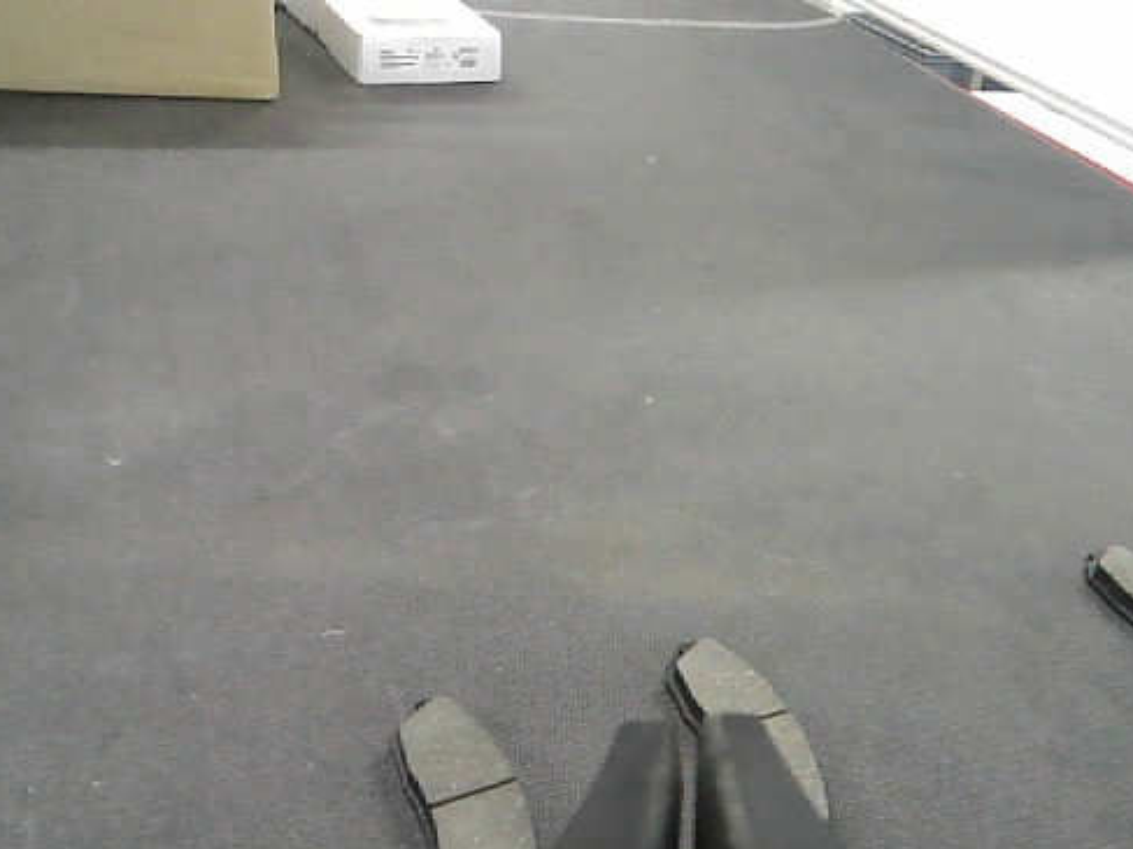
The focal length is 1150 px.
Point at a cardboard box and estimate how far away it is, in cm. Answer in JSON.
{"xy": [161, 47], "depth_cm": 93.8}
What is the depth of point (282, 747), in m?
0.424
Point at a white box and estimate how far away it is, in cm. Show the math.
Pixel: (382, 40)
Endpoints: (324, 41), (501, 41)
Apparent span = 501 − 324 = 177 px
Real span ≈ 16.9 cm
Distance from the camera = focal length × real span ÷ apparent span = 1150 × 16.9 ÷ 177 = 109.8 cm
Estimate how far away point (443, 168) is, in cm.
91.8
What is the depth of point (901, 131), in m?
1.170
